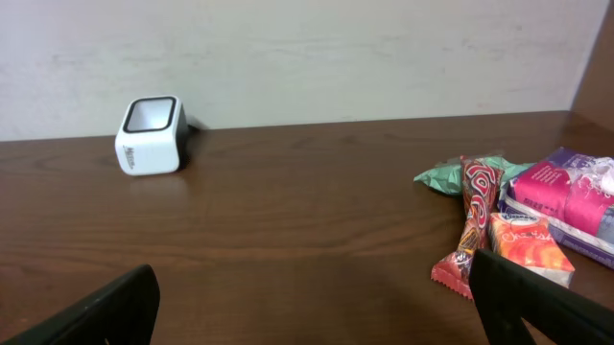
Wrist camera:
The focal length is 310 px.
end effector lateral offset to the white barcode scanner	21.6 cm left
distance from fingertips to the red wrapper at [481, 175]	31.5 cm
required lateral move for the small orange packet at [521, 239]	right
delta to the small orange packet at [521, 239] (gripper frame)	20.4 cm right / 10.8 cm down / 16.9 cm forward
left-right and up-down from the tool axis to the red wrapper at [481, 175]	19.3 cm right / 7.5 cm down
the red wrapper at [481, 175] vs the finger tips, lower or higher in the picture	higher
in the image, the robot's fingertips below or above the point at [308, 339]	above
